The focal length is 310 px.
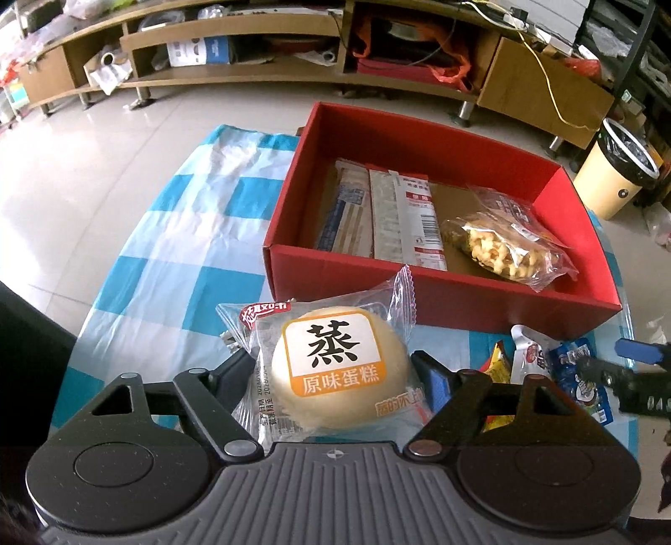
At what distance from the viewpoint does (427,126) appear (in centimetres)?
26.7

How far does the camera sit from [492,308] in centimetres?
19.8

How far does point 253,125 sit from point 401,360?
0.85 metres

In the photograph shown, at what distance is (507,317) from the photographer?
207 millimetres

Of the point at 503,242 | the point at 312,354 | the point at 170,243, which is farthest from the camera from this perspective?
the point at 170,243

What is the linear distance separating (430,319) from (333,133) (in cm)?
19.9

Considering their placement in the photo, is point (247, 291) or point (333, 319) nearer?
point (333, 319)

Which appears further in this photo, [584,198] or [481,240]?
[584,198]

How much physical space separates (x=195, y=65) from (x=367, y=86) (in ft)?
1.86

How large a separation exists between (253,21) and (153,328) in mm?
790

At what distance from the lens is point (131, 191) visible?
0.64m

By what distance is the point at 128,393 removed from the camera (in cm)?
7.6

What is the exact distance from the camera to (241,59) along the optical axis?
0.75 metres

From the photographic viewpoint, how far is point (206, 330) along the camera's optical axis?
215 mm

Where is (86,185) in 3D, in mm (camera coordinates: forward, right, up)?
(649, -700, 279)

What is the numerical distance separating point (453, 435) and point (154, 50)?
4.008 ft

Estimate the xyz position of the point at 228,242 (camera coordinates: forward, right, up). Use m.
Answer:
(0.253, -0.089, 0.036)

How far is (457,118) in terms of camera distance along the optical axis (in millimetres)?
856

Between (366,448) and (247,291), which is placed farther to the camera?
(247,291)

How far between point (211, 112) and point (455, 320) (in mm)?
934

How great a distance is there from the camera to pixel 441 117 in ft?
2.87

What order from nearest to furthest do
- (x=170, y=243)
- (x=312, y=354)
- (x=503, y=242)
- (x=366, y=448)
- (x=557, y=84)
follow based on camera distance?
1. (x=366, y=448)
2. (x=312, y=354)
3. (x=503, y=242)
4. (x=170, y=243)
5. (x=557, y=84)

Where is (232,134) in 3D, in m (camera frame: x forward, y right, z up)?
(0.340, -0.125, 0.184)
